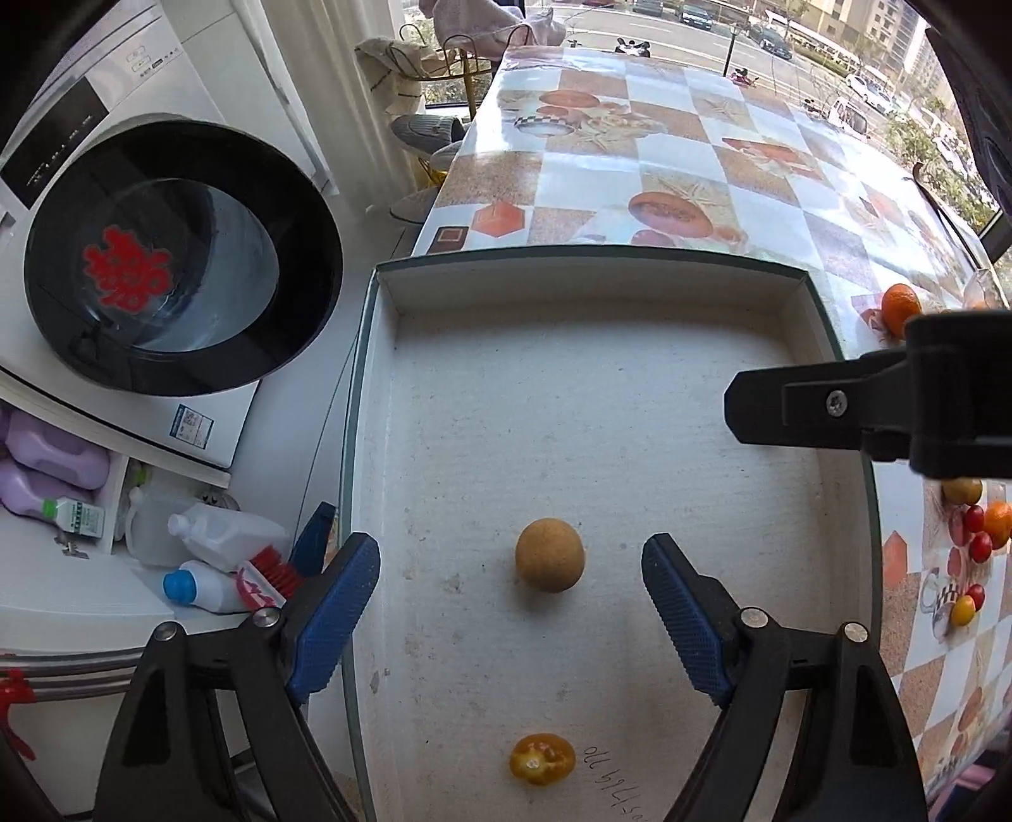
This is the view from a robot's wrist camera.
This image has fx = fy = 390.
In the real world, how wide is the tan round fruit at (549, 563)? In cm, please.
2.4 centimeters

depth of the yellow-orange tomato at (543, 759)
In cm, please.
10.1 centimeters

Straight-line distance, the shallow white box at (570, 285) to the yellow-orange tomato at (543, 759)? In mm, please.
192 millimeters

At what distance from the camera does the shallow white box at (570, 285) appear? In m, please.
0.165 meters

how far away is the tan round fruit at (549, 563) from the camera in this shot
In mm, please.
122 millimeters

